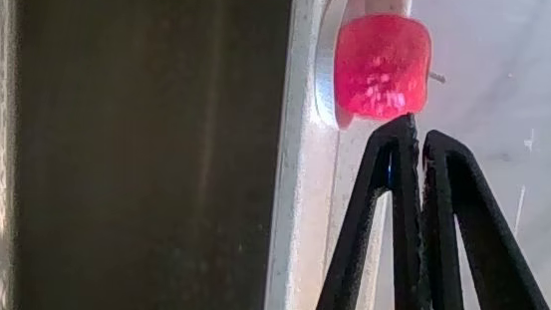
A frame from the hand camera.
Question: At what distance from the camera does the spot at pixel column 323, row 125 appear? Use centimeters.
Answer: ~48.8 cm

Question: Say which is nearer to the lens: the spot at pixel column 506, row 127 or the spot at pixel column 232, row 111.
Answer: the spot at pixel column 232, row 111

Question: Need depth of the spot at pixel column 99, row 192 from the camera. Use centimeters.
Answer: ~48.7 cm

Question: Give me the depth of the spot at pixel column 193, row 284. Use centimeters.
Answer: ~47.8 cm

Question: quick q: the spot at pixel column 170, row 119 under 100 cm from the cam? Answer yes or no.
Answer: yes

